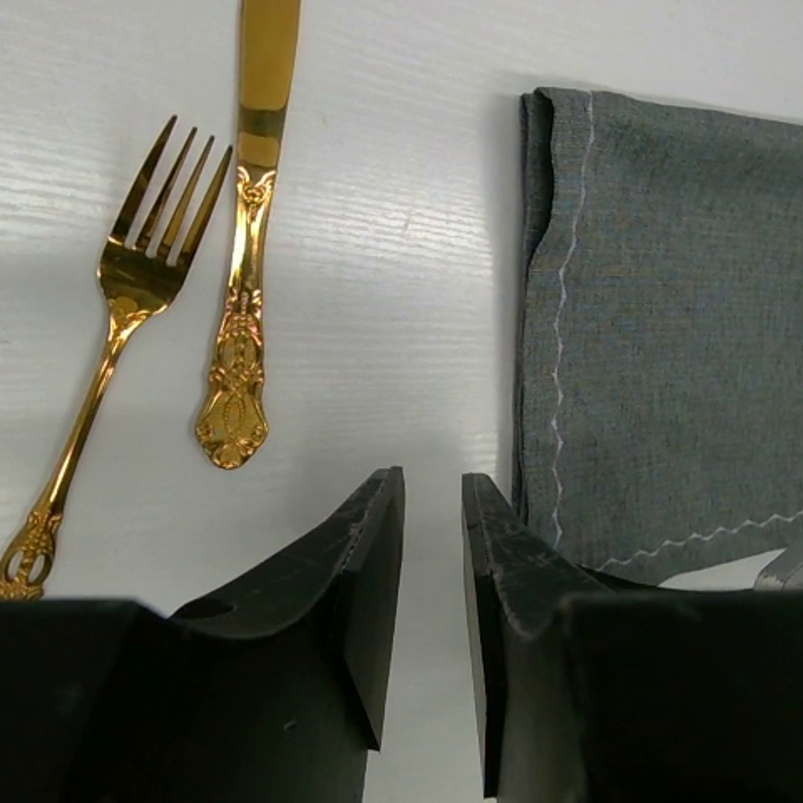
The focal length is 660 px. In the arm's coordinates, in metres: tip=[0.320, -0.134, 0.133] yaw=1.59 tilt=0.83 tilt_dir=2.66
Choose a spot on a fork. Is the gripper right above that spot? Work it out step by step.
Fork: pixel (126, 301)
Going straight down, the gripper lands at: (293, 400)
Offset right in the picture ≈ -0.056 m
Offset up in the picture ≈ 0.039 m
Picture right, in the arm's axes = (cos(yaw), sin(yaw)) = (cos(1.59), sin(1.59)) = (-0.019, 1.000)
Picture up, in the arm's axes = (-sin(yaw), cos(yaw)) = (-1.000, -0.019)
Move = offset right × picture right + offset up × picture up = -0.056 × (-0.019, 1.000) + 0.039 × (-1.000, -0.019) = (-0.038, -0.057) m
New position = tip + move = (0.320, -0.134) + (-0.038, -0.057) = (0.282, -0.191) m
Distance to move = √((-0.038)² + (-0.057)²) = 0.069 m
Lined up (within 0.02 m)? 0.069 ≥ 0.02, so no
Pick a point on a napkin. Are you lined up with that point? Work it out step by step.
Napkin: pixel (703, 335)
Going straight down, the gripper lands at: (293, 400)
Offset right in the picture ≈ 0.221 m
Offset up in the picture ≈ 0.017 m
Picture right, in the arm's axes = (cos(yaw), sin(yaw)) = (cos(1.59), sin(1.59)) = (-0.019, 1.000)
Picture up, in the arm's axes = (-sin(yaw), cos(yaw)) = (-1.000, -0.019)
Move = offset right × picture right + offset up × picture up = 0.221 × (-0.019, 1.000) + 0.017 × (-1.000, -0.019) = (-0.021, 0.221) m
New position = tip + move = (0.320, -0.134) + (-0.021, 0.221) = (0.299, 0.087) m
Distance to move = √((-0.021)² + 0.221²) = 0.222 m
Lined up (within 0.02 m)? 0.222 ≥ 0.02, so no
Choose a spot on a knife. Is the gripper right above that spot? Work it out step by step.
Knife: pixel (251, 216)
Going straight down, the gripper lands at: (293, 400)
Offset right in the picture ≈ -0.013 m
Offset up in the picture ≈ 0.069 m
Picture right, in the arm's axes = (cos(yaw), sin(yaw)) = (cos(1.59), sin(1.59)) = (-0.019, 1.000)
Picture up, in the arm's axes = (-sin(yaw), cos(yaw)) = (-1.000, -0.019)
Move = offset right × picture right + offset up × picture up = -0.013 × (-0.019, 1.000) + 0.069 × (-1.000, -0.019) = (-0.069, -0.014) m
New position = tip + move = (0.320, -0.134) + (-0.069, -0.014) = (0.251, -0.148) m
Distance to move = √((-0.069)² + (-0.014)²) = 0.070 m
Lined up (within 0.02 m)? 0.070 ≥ 0.02, so no
